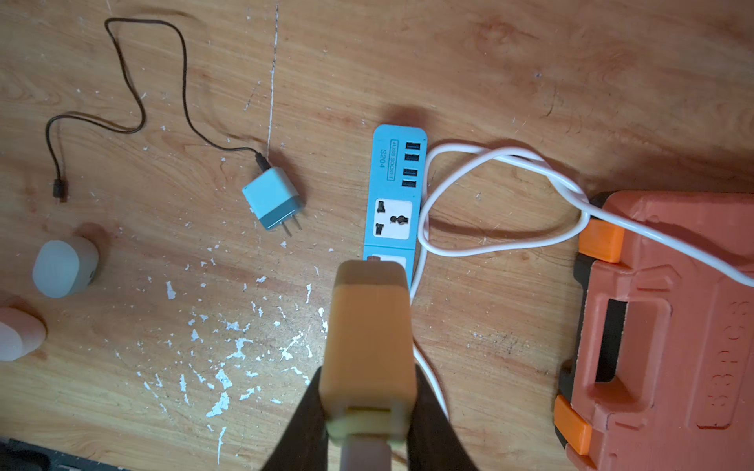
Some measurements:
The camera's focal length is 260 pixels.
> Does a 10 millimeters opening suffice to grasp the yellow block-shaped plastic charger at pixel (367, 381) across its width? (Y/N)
N.
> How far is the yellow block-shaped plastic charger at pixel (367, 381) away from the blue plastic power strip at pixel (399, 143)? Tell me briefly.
Just about 204 millimeters.
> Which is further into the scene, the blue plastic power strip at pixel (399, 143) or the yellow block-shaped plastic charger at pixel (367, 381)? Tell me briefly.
The blue plastic power strip, I'd say.
